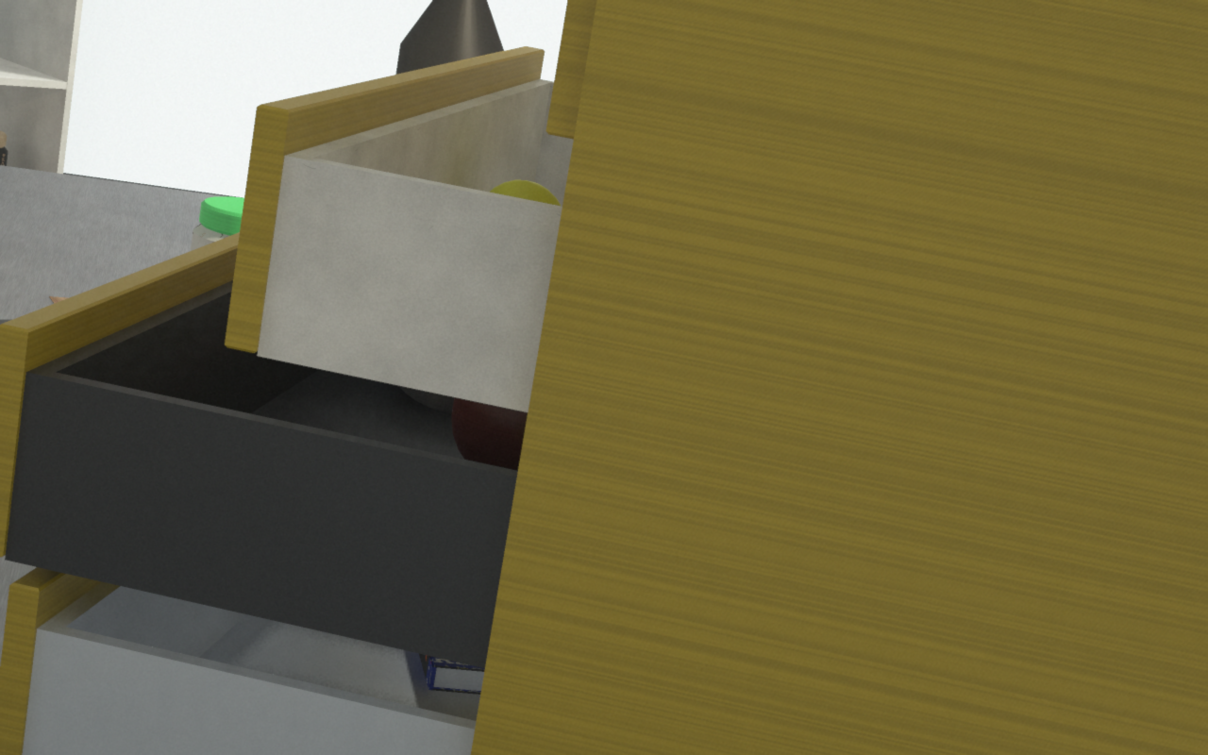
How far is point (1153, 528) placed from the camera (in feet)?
2.396

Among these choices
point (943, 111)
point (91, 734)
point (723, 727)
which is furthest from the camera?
point (91, 734)

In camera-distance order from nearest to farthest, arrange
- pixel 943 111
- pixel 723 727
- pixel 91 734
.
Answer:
pixel 943 111, pixel 723 727, pixel 91 734

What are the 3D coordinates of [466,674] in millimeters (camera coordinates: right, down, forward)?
(-65, 140, 1021)

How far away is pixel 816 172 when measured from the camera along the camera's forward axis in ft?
2.384

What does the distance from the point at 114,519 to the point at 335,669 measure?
0.781ft

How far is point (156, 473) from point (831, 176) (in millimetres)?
273

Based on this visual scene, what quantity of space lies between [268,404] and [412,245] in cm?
34.2

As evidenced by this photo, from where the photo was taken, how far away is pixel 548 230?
2.484ft

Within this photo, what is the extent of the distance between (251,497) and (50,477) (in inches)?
3.08

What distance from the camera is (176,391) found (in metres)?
0.949

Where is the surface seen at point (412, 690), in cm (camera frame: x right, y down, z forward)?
(-8.9, 14.6, 101.3)

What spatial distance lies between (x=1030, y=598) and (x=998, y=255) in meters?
0.119

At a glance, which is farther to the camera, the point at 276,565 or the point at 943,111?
the point at 276,565

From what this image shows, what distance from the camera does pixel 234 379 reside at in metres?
1.028

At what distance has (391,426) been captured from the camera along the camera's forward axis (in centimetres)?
108.7

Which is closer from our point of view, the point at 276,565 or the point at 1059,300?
the point at 1059,300

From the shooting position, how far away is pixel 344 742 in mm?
808

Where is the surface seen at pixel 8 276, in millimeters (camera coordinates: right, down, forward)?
(-478, -81, 1742)

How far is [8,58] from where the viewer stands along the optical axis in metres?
2.575

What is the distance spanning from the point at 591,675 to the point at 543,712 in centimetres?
2.3

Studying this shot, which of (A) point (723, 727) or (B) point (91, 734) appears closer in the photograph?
(A) point (723, 727)

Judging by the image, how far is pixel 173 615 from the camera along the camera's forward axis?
956 millimetres
